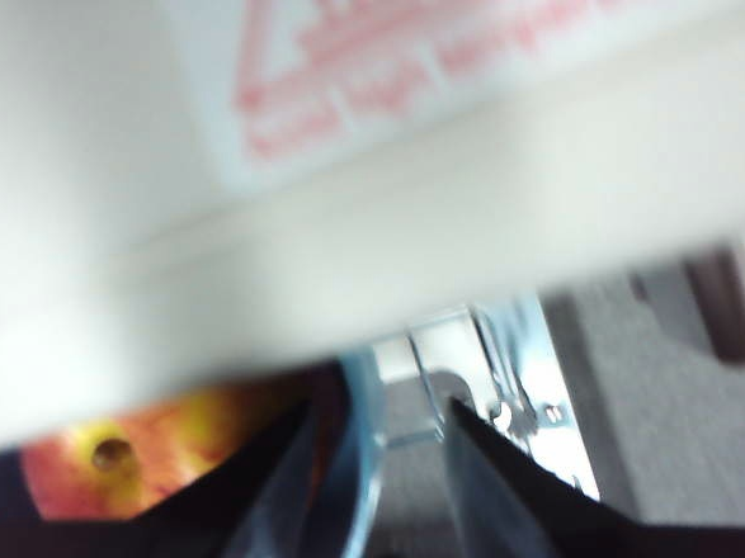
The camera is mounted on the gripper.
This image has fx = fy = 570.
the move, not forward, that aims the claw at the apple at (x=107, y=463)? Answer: 6.1 centimetres left, then 0.6 centimetres down.
